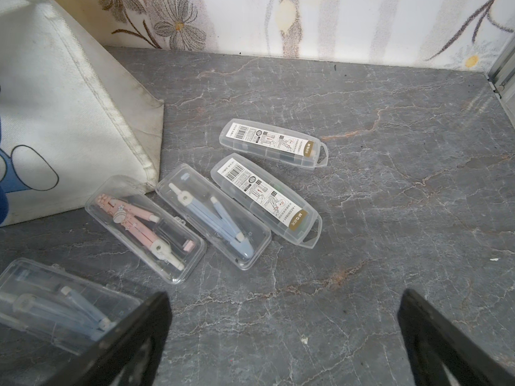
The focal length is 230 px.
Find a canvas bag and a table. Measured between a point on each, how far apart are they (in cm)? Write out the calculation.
Canvas bag: at (55, 95), depth ≈ 19.8 cm
Table: at (409, 225), depth ≈ 25.2 cm
Gap across the image ≈ 35.4 cm
Depth gap = 25.2 − 19.8 = 5.4 cm
Straight-line distance = √(gap across the image² + depth gap²) = √(35.4² + 5.4²) = 35.8 cm
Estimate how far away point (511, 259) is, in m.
0.232
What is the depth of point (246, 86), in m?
0.383
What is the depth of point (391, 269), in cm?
22.8
